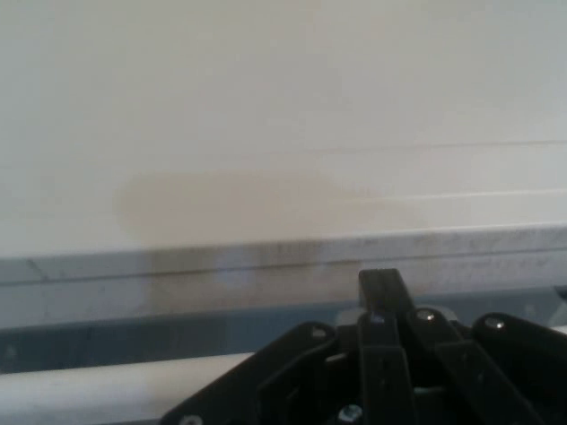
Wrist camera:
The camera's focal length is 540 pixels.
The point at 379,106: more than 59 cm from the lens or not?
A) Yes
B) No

B

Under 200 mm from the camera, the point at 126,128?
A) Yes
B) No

B

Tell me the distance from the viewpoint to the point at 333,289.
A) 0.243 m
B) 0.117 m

A

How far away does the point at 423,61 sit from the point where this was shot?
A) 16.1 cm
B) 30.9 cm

B

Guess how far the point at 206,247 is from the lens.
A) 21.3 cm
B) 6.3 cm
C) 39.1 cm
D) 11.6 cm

A

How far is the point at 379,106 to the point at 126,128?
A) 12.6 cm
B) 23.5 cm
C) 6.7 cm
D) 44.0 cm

A

